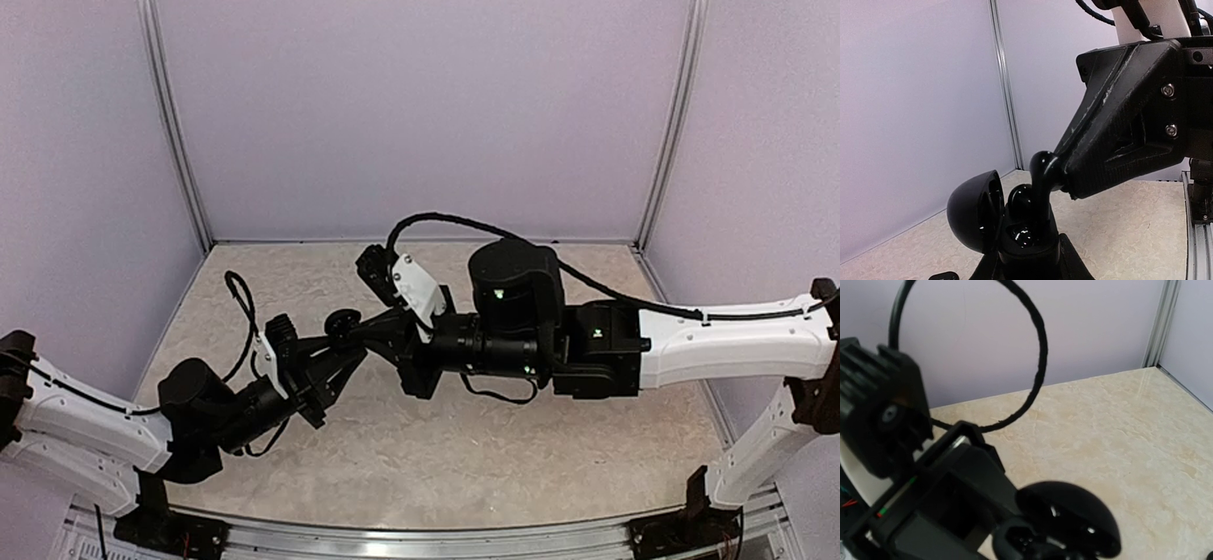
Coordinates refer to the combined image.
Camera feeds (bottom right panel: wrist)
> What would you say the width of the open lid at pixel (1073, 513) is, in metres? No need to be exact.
Approximately 0.02 m.
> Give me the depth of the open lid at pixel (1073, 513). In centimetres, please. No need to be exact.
It's about 10 cm away.
